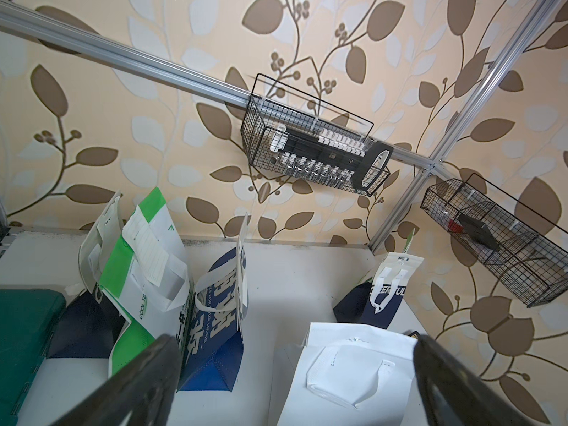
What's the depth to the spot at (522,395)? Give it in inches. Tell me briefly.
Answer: Along the camera's viewing axis, the spot at (522,395) is 24.0 inches out.
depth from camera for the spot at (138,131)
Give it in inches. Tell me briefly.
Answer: The distance from the camera to the spot at (138,131) is 21.6 inches.
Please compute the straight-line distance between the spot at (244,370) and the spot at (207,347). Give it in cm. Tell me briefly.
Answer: A string stretched from the spot at (244,370) to the spot at (207,347) would measure 15.5 centimeters.
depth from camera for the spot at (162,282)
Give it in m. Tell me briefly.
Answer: The z-distance from the camera to the spot at (162,282) is 0.425 meters.
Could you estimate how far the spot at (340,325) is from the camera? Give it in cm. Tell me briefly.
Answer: In this image, the depth of the spot at (340,325) is roughly 38.8 centimeters.
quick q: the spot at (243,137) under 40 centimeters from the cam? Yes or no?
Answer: No
